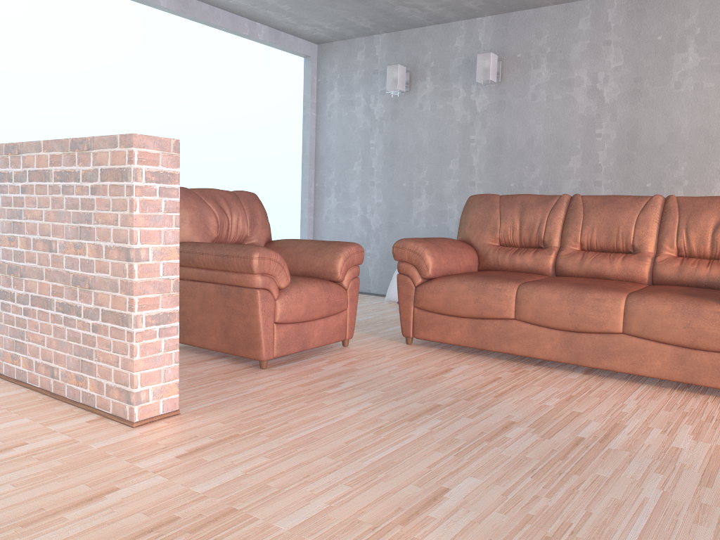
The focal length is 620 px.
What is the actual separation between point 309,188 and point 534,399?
406cm

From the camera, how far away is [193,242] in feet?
10.8

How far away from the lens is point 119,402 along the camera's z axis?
2.32 m

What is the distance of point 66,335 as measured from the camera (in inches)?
98.7

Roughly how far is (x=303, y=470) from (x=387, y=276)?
4072mm

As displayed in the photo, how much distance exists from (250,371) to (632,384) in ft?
6.21

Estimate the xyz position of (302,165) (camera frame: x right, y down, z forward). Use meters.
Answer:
(-0.59, -1.07, 6.38)

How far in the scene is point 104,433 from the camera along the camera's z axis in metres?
2.21

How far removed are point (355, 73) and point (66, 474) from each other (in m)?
4.95

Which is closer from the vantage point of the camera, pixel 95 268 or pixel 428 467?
pixel 428 467

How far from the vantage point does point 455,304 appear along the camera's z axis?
3585 mm

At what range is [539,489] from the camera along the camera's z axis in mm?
1861

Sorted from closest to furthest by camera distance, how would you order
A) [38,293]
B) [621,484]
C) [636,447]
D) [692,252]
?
[621,484] → [636,447] → [38,293] → [692,252]

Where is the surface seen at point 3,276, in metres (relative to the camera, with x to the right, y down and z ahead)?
(-1.59, 0.03, 2.78)

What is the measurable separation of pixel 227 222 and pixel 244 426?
166cm

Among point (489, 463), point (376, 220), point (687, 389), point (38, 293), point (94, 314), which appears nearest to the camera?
point (489, 463)

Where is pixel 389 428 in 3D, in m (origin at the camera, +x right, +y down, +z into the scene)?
(0.11, 0.60, 2.35)

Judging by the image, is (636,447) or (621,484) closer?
(621,484)

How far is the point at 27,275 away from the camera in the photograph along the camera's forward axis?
266cm

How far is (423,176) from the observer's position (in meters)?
5.67

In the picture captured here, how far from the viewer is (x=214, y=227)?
11.8 ft

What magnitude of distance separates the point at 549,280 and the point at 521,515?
2033mm

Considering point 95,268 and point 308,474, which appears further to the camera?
point 95,268
